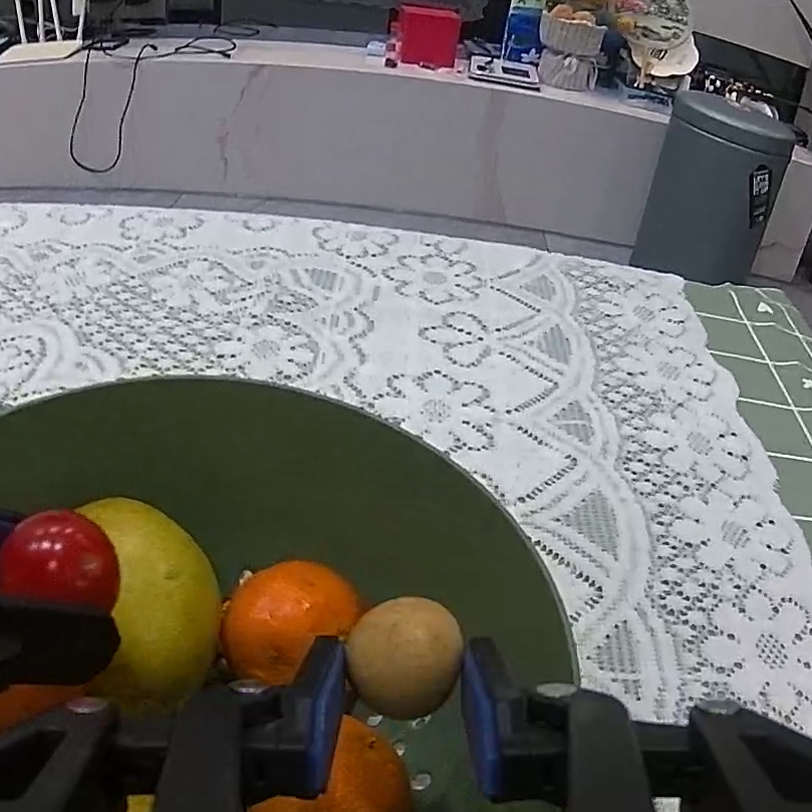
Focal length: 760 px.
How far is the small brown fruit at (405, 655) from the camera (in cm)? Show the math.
Real size ≈ 2.4 cm
Endpoints: (399, 597), (413, 718)
Size in pixels = √((413 − 399)² + (718 − 597)²) = 122 px
Distance = focal length × real size / size in pixels = 760 × 2.4 / 122 = 15.0 cm
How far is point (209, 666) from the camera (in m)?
0.212
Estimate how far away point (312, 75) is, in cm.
134.9
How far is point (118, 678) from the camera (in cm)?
18.9
